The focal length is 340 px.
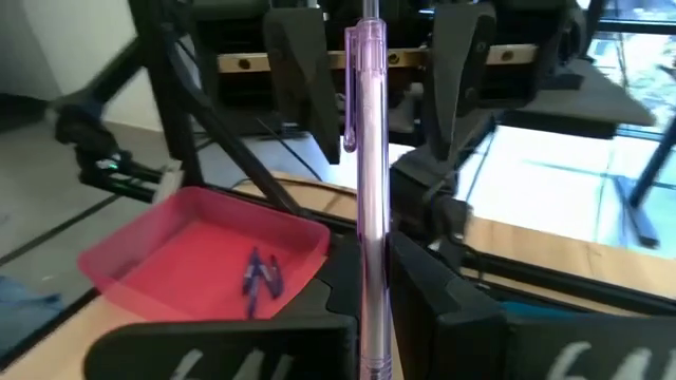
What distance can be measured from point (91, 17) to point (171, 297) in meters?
3.044

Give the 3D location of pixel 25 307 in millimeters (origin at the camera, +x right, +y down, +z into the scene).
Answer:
(-720, 263, 764)

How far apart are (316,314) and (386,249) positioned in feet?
0.142

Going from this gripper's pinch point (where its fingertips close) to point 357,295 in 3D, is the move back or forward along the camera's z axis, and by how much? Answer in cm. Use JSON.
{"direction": "back", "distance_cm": 4.0}

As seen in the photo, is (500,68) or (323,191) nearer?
(500,68)

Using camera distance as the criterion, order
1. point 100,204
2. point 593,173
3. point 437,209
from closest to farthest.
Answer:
1. point 437,209
2. point 100,204
3. point 593,173

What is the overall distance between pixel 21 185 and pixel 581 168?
3.939 m

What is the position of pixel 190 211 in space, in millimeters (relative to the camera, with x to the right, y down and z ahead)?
(-244, 33, 540)

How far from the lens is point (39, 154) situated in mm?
2644

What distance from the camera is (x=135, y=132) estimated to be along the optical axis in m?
2.967

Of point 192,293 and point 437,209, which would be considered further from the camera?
point 192,293

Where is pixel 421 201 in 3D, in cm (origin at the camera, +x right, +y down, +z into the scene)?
(8.6, 1.1, 38.0)

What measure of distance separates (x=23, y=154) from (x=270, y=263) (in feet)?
10.655

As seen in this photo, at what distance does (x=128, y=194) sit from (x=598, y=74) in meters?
1.044

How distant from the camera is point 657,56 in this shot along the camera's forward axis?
7.421ft

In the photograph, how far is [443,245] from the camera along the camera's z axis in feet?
1.517

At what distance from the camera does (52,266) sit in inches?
66.27

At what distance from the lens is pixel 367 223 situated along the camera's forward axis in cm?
10.0

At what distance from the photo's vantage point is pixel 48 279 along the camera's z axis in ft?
5.291

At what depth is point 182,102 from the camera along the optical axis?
0.460 metres

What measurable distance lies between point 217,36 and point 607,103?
0.789 m

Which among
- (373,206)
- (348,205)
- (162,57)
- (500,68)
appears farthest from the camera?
(348,205)

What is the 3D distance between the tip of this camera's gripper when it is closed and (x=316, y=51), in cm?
9.1

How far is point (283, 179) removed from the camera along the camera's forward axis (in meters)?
0.677

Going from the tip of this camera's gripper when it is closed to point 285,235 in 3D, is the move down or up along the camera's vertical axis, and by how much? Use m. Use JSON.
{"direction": "down", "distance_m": 0.046}

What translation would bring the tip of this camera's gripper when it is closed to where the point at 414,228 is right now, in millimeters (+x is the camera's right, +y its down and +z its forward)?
(72, 26, 296)

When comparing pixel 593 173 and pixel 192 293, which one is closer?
pixel 192 293
